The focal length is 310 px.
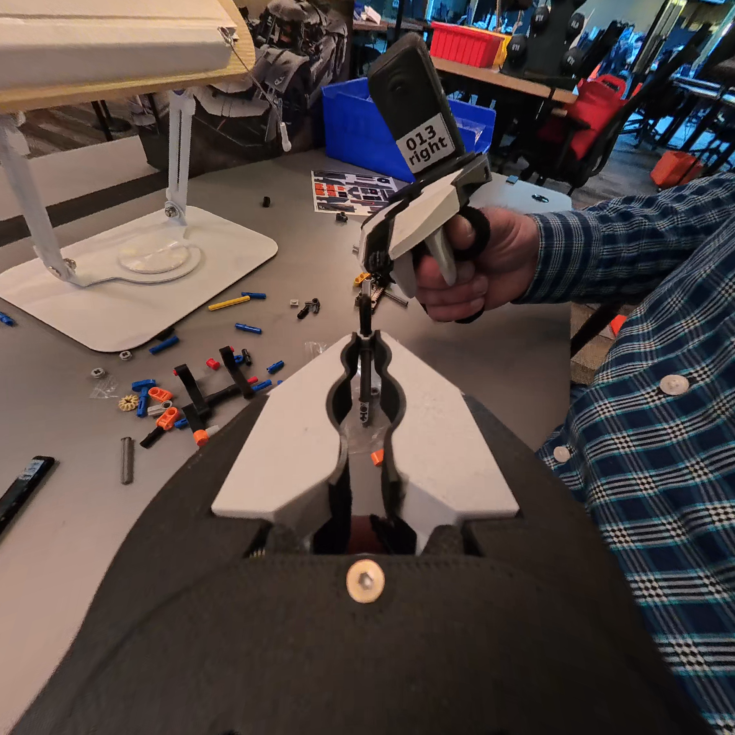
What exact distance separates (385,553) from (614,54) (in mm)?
7470

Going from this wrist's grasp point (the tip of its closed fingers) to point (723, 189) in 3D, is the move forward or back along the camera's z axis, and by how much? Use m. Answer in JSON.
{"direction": "forward", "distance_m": 0.112}

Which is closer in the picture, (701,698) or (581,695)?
(581,695)

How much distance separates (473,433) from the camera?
0.081 meters

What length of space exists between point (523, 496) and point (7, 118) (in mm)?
309

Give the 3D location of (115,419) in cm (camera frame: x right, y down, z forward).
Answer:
(-17.9, 3.7, 21.9)

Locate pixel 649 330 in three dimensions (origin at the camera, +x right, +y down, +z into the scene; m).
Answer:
(0.181, -0.023, 0.198)

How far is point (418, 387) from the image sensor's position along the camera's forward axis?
0.319ft

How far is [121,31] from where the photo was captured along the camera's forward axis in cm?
18.6

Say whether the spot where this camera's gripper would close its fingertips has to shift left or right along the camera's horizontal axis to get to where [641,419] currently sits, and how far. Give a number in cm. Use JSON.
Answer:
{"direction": "right", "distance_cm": 14.5}

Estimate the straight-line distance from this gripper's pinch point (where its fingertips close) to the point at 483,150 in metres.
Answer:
0.643

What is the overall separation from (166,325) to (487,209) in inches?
11.31

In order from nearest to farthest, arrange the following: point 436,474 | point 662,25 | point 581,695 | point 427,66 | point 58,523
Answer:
point 581,695
point 436,474
point 58,523
point 427,66
point 662,25

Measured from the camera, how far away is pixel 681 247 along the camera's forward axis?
27.6cm

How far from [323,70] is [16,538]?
728 millimetres

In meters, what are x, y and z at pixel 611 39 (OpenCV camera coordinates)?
(1.734, -2.336, 2.195)

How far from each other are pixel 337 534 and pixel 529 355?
259 mm

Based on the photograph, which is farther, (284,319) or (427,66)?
(284,319)

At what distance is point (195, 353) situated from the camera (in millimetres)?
264

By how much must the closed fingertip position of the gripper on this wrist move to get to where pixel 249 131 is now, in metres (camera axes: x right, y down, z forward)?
(-0.192, -0.368, 0.350)

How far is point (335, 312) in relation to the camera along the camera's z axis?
0.324 meters

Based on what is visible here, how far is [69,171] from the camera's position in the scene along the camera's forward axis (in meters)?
0.428

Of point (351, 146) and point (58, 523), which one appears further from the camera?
point (351, 146)

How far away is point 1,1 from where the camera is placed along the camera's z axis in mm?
155

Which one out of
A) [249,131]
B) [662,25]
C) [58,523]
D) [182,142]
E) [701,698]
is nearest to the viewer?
[701,698]

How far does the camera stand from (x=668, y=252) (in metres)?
0.279

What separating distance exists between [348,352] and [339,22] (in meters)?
0.695
